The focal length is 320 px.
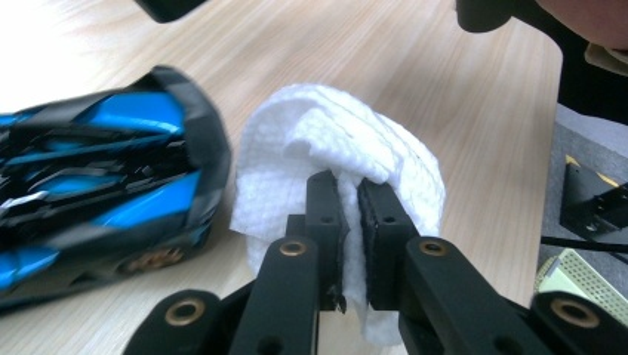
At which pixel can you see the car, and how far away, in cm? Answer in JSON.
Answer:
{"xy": [104, 184], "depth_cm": 10.0}

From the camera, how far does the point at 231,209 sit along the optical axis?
13.5 centimetres

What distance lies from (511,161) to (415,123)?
0.06m

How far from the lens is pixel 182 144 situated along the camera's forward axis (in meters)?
0.11

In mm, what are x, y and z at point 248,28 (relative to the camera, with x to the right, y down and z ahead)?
(-40, -91, 194)

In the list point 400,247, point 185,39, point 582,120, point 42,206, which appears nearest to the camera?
point 400,247

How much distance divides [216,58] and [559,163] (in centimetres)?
133.7

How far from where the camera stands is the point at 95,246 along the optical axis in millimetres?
93

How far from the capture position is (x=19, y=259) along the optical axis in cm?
8.8

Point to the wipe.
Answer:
(326, 139)

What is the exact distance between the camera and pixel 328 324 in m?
0.12

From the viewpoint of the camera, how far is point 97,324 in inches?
4.15

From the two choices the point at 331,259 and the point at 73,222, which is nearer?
the point at 331,259

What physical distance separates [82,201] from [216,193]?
0.128 ft

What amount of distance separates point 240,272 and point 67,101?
3.44 inches

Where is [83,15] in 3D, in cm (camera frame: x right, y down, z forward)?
(-12.4, -8.7, 17.1)

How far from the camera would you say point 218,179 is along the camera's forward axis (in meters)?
0.11

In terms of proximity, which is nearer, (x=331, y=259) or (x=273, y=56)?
(x=331, y=259)

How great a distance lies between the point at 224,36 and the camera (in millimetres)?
187
